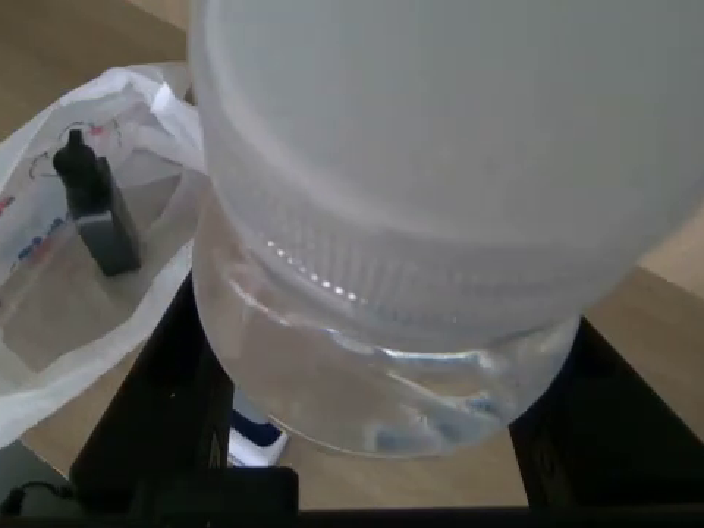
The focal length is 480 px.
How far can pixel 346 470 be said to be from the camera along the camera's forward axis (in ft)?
1.248

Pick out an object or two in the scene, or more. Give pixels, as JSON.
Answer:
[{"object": "bottle", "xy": [434, 191]}]

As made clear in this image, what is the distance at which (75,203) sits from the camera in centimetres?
38.4

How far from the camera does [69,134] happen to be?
0.382 metres

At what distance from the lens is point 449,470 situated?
394 millimetres

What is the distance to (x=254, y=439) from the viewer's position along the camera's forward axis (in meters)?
0.368

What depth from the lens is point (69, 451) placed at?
0.355 m

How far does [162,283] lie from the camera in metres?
0.398

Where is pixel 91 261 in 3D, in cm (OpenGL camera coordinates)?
(-25.2, 0.2, -44.3)

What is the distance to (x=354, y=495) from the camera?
0.376m
